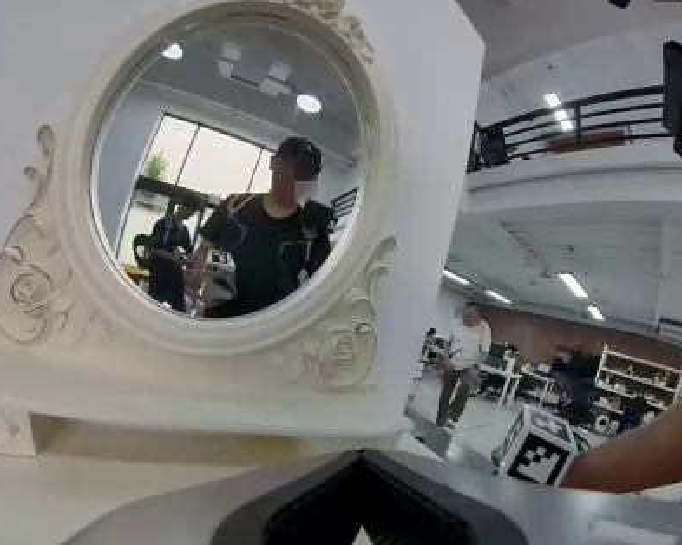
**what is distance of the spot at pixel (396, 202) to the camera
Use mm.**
522 mm

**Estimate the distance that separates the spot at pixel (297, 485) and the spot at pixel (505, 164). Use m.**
3.566 m

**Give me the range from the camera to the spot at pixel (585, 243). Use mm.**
2629 mm

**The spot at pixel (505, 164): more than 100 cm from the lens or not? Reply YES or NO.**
YES

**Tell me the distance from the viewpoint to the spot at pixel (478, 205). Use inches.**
110.6 in

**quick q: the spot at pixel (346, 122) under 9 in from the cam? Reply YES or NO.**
NO

